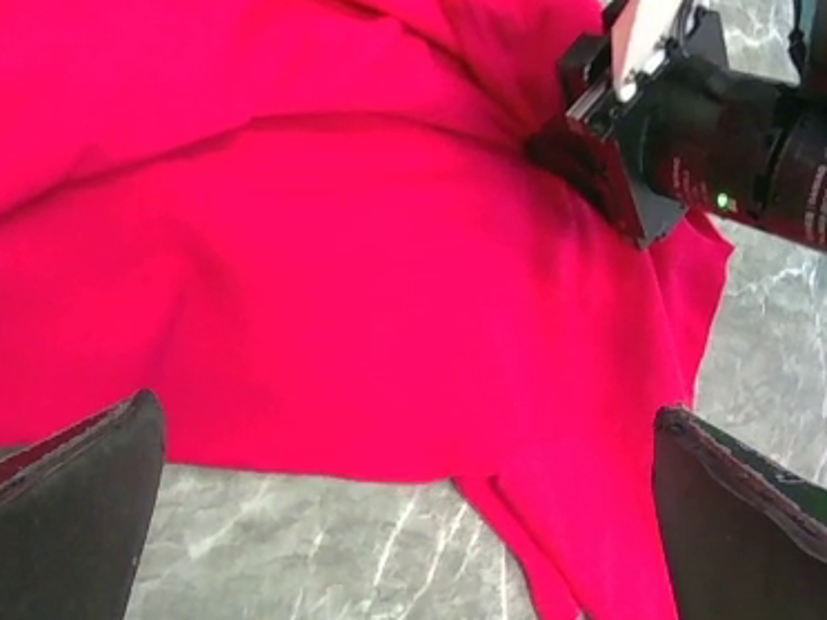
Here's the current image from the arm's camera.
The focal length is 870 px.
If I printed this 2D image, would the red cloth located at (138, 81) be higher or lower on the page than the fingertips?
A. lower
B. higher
B.
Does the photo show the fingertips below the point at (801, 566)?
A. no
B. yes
A.
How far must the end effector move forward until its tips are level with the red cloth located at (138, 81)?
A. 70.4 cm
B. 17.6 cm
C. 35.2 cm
B.
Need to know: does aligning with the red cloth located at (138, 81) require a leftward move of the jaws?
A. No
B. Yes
B.
